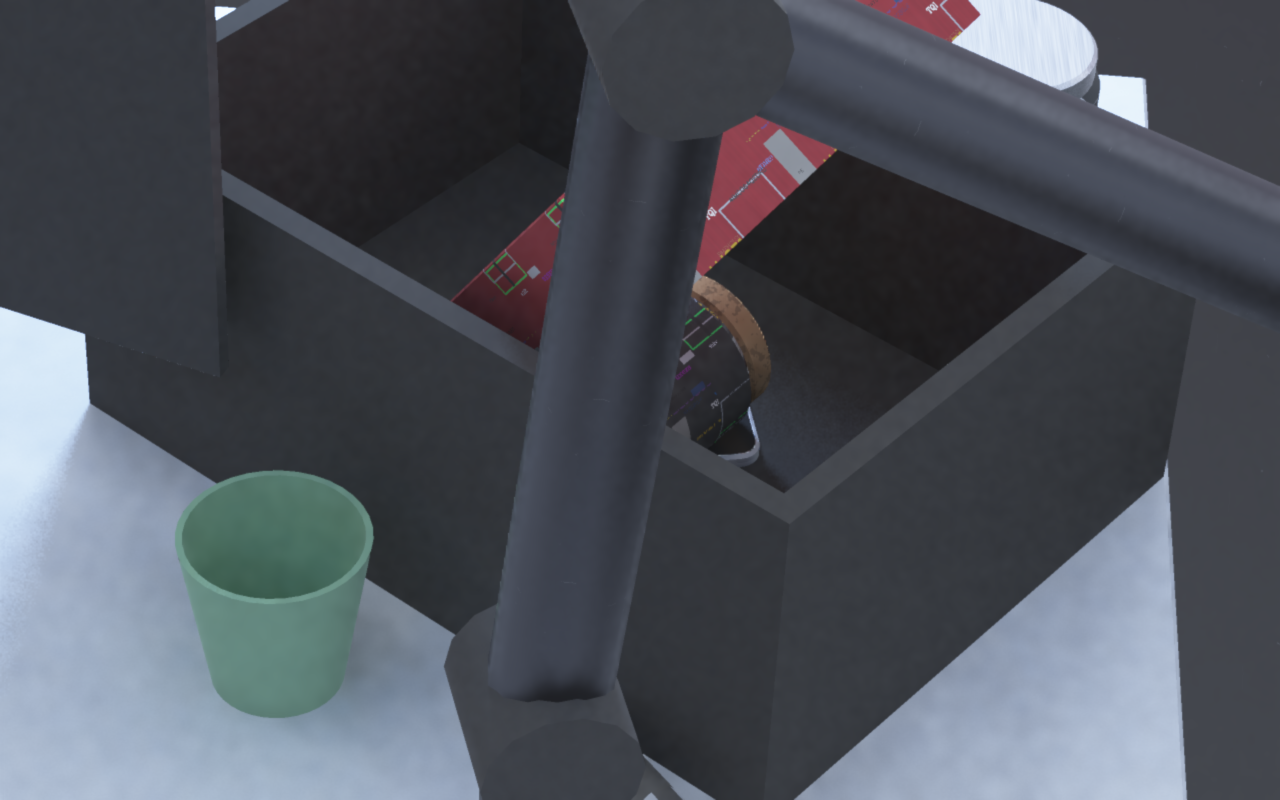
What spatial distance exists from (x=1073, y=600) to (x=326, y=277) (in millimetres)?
367

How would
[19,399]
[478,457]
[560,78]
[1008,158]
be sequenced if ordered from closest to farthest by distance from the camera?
[1008,158] → [478,457] → [19,399] → [560,78]

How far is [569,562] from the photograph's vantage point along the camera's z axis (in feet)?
4.003

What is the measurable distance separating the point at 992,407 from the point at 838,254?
0.850ft

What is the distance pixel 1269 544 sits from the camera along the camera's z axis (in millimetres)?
2632

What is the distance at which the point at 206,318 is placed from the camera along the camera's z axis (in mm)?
1554

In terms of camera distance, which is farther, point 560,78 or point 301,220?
point 560,78

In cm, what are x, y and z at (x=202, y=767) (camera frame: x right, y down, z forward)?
(-18.3, 15.3, 152.9)

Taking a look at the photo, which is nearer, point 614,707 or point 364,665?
point 614,707

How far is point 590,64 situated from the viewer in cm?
111.6

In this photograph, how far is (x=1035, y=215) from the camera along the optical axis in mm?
1156

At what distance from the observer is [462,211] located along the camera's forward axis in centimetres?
182.4

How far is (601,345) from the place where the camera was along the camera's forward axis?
1163 mm

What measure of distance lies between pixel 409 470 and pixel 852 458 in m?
0.218

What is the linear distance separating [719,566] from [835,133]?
35.8 centimetres

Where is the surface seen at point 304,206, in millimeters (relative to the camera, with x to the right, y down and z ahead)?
(-160, -92, 1747)

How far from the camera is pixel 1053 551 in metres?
1.632
